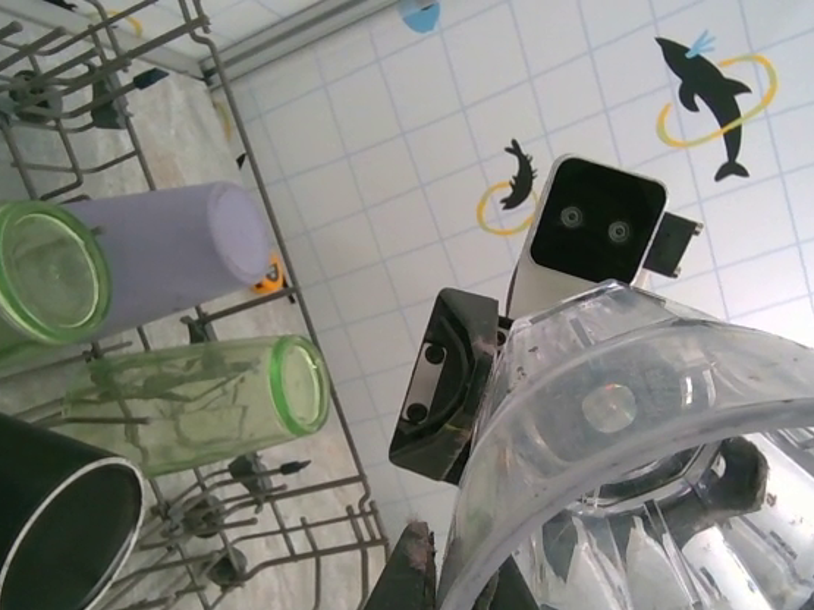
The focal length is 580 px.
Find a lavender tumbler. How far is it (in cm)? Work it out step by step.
Location: (182, 248)
Opposite edges: (159, 190), (190, 307)
Size in pixels = sqrt((190 - 159)**2 + (307 - 190)**2) = 121 px
Physical size ~ 6.6 cm
Distance from the camera = focal length * physical size / size in pixels = 580 * 6.6 / 121 = 31.6 cm
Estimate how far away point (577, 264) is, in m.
0.219
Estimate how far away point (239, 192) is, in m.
0.335
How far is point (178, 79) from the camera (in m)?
0.629
